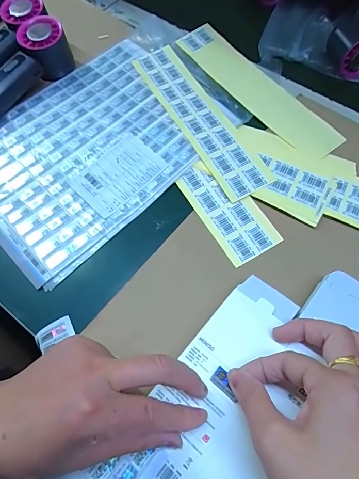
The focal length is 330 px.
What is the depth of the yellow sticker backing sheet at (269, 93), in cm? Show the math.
Edges: (187, 34), (330, 152)
Physical size ≈ 24.1 cm
Size in pixels = √((330 - 187)² + (152 - 34)²) = 185 px
Depth = focal length × physical size / size in pixels = 330 × 24.1 / 185 = 43.0 cm
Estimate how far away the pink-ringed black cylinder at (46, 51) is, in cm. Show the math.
Edges: (32, 18), (62, 78)
Physical size ≈ 8.7 cm
Size in pixels = √((62 - 32)² + (78 - 18)²) = 67 px
Depth = focal length × physical size / size in pixels = 330 × 8.7 / 67 = 42.9 cm
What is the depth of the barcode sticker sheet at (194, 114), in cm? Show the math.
Edges: (149, 53), (254, 192)
Physical size ≈ 22.0 cm
Size in pixels = √((254 - 149)² + (192 - 53)²) = 174 px
Depth = focal length × physical size / size in pixels = 330 × 22.0 / 174 = 41.7 cm
